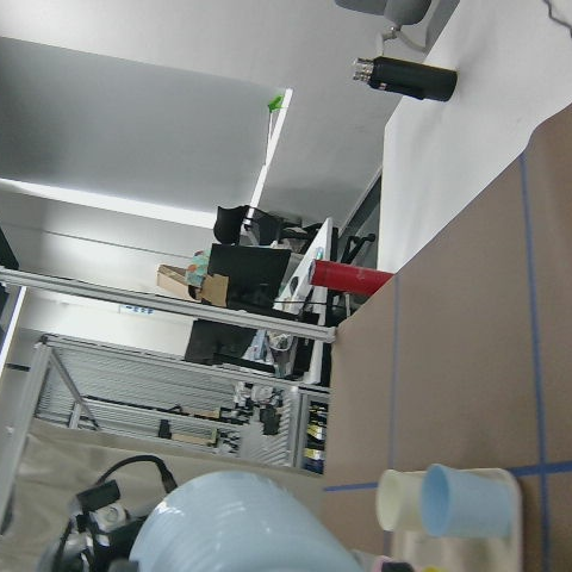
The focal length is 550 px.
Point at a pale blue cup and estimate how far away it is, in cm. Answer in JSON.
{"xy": [467, 505], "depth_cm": 57.8}
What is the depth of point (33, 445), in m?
1.797
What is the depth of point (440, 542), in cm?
74.3
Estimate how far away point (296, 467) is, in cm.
187.2
